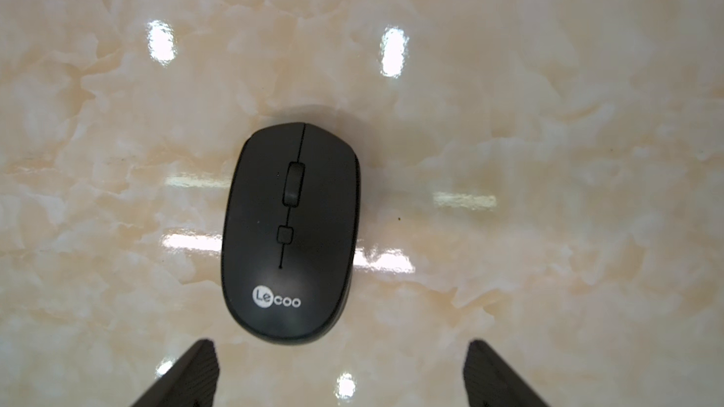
Sorting by position in the frame with the highest in the image listed first, which of the black mouse or the white round logo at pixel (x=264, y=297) comes first? the black mouse
If pixel rows were numbered from the bottom of the photo upward, which of the white round logo or the black mouse would sit on a higher-numbered row? the black mouse
